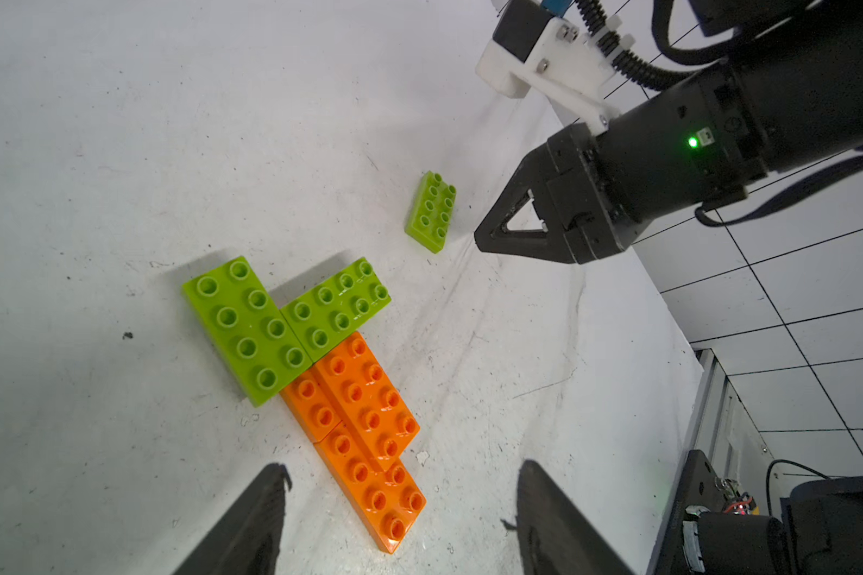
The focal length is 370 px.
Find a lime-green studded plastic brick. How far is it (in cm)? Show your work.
Pixel: (258, 345)
Opposite edges: (211, 270), (284, 386)
Size in pixels = √((284 − 211)² + (386 − 270)²) = 137 px
True size ≈ 6.2 cm
Depth = focal length × true size / size in pixels = 370 × 6.2 / 137 = 16.7 cm
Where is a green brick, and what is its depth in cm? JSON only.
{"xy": [436, 194], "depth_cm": 29.5}
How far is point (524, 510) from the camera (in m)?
0.086
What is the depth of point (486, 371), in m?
0.274
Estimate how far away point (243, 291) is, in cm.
17.7
